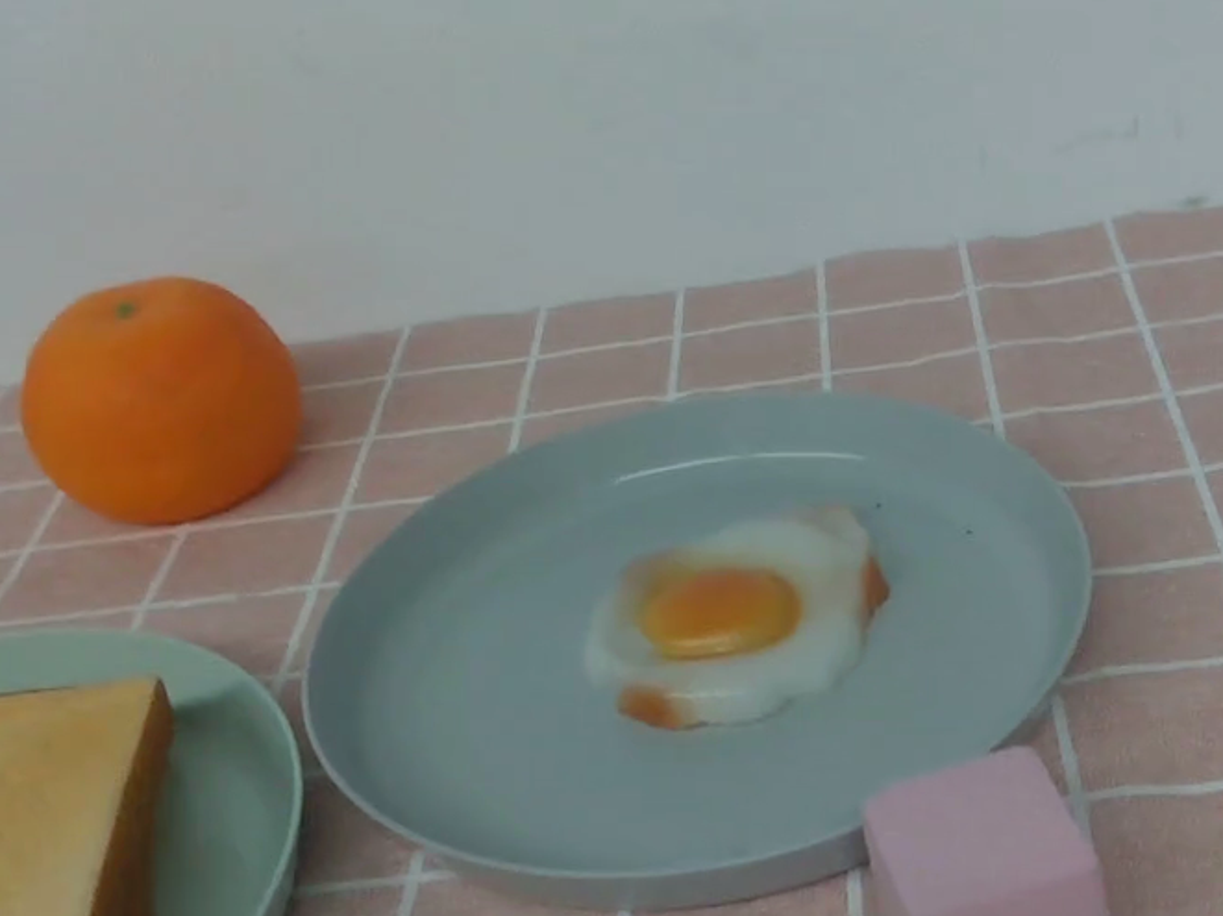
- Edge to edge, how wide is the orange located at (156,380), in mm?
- 76 mm
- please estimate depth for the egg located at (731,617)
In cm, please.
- 40.2 cm
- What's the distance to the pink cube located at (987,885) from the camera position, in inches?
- 11.3 in
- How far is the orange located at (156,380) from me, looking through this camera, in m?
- 0.462 m
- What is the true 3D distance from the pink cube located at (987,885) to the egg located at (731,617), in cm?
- 13.4 cm
